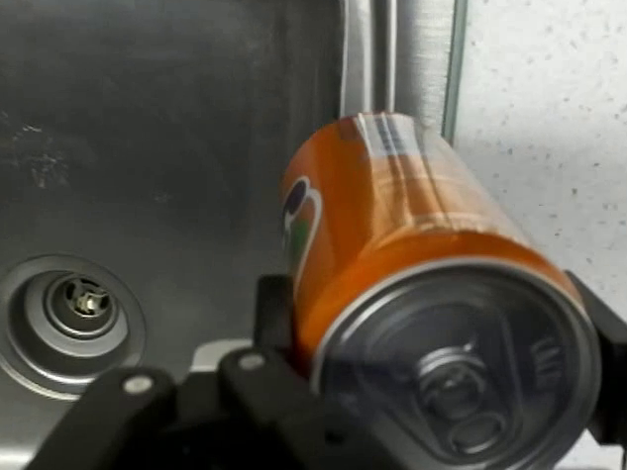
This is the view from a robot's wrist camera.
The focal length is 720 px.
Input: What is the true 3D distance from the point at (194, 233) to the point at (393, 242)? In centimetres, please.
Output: Roughly 35.8 centimetres.
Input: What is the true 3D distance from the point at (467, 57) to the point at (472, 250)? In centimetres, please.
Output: Roughly 19.9 centimetres.
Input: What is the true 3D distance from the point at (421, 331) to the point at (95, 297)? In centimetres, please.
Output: Roughly 43.5 centimetres.
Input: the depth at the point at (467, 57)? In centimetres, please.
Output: The point at (467, 57) sits about 31.2 centimetres away.
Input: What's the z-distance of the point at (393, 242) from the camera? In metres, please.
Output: 0.136 metres from the camera.
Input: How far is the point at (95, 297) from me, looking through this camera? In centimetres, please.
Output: The camera is 53.2 centimetres from the point at (95, 297).
